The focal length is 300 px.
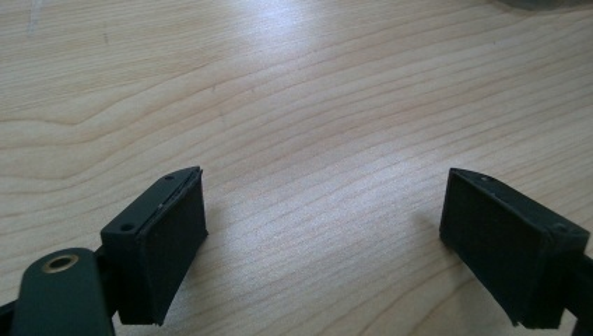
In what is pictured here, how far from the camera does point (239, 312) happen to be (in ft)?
0.299

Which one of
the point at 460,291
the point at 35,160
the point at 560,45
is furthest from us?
the point at 560,45

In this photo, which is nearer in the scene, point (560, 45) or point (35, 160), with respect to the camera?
point (35, 160)

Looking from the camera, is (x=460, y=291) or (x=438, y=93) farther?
(x=438, y=93)

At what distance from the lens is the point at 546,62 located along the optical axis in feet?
0.458

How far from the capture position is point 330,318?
0.090 m

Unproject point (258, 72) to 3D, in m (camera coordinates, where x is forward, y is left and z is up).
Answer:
(0.136, 0.017, 0.043)

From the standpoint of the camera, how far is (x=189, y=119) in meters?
0.124

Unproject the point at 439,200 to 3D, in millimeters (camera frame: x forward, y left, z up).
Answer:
(108, -51, -12)

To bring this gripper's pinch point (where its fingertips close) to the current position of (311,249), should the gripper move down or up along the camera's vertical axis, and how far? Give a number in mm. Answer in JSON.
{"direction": "down", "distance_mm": 19}

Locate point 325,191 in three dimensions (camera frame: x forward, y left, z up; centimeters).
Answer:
(11.0, -1.0, -0.8)

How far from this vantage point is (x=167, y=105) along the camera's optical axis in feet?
0.417

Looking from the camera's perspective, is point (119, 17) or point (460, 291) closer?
point (460, 291)

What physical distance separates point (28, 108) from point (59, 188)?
0.045 meters

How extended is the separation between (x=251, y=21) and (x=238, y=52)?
0.023m

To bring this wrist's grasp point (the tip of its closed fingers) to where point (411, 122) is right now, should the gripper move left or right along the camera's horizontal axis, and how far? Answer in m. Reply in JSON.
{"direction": "right", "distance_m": 0.037}

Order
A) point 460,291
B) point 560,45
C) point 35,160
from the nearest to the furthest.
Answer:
point 460,291 → point 35,160 → point 560,45

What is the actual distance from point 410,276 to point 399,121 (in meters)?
0.061

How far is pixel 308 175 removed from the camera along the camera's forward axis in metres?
0.112

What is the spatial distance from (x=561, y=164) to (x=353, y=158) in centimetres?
7.9

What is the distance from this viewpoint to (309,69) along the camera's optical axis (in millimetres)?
137

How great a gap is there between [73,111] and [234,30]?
0.263 feet

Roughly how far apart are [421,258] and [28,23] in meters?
0.210

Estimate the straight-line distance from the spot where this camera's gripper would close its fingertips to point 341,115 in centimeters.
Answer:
3.3

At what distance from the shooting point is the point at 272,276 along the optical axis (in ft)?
0.315

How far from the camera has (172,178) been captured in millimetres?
80

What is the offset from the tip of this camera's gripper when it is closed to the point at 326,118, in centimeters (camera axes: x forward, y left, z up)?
(1.1, -0.3, 2.8)
